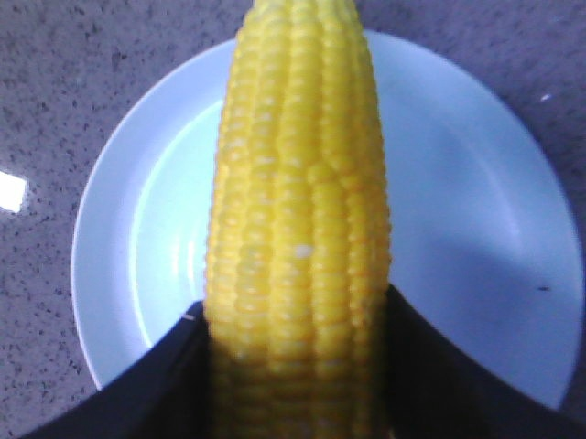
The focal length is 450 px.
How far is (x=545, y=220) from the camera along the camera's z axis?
6.00 inches

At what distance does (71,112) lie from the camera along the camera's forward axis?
0.21 m

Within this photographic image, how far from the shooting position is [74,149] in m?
0.21

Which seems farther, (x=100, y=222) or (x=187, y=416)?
(x=100, y=222)

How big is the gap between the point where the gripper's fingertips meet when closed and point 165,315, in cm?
9.4

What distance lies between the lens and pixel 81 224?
18.4cm

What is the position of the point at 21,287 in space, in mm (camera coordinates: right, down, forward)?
(-124, 36, 211)

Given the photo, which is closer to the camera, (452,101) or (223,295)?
(223,295)

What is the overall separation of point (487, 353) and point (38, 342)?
0.622ft

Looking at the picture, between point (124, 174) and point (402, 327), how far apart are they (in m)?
0.14

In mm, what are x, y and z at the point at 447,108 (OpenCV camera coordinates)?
(58, -37, 166)

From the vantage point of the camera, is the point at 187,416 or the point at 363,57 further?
the point at 363,57

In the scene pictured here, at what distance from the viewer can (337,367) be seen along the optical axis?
0.09 metres

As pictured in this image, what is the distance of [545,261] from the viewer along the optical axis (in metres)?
0.15

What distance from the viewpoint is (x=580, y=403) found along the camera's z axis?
0.16 meters

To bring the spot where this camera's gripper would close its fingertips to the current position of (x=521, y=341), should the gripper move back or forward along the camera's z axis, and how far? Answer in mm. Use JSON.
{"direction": "forward", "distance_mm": 39}

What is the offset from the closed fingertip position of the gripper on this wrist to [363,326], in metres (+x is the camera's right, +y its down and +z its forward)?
(0.013, -0.007, -0.019)

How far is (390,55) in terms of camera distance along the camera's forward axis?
16.8cm

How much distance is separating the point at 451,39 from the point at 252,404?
155mm

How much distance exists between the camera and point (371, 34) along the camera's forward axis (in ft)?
0.55

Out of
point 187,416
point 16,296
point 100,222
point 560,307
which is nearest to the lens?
point 187,416

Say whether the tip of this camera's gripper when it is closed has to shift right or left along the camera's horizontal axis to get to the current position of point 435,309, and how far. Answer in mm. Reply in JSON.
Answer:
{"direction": "right", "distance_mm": 51}

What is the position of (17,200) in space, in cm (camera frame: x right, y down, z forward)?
(-12.8, -0.4, 21.4)

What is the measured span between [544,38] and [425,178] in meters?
0.07

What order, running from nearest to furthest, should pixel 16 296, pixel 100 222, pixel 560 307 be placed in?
pixel 560 307 < pixel 100 222 < pixel 16 296

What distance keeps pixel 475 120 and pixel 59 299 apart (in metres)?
0.19

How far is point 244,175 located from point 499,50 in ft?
0.42
